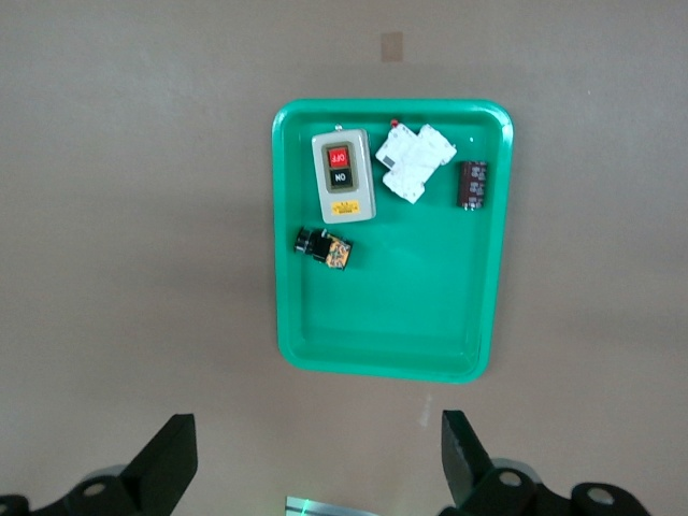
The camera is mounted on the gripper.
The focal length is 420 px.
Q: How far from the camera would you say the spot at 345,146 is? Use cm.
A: Roughly 43.3 cm.
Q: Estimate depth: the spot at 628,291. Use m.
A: Depth: 0.477 m.
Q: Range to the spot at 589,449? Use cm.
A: It's 53.7 cm away.
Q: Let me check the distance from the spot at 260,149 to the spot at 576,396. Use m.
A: Looks like 0.497 m.
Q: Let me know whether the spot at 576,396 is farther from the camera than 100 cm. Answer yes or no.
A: No.
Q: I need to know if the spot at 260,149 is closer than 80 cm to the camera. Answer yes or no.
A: Yes.
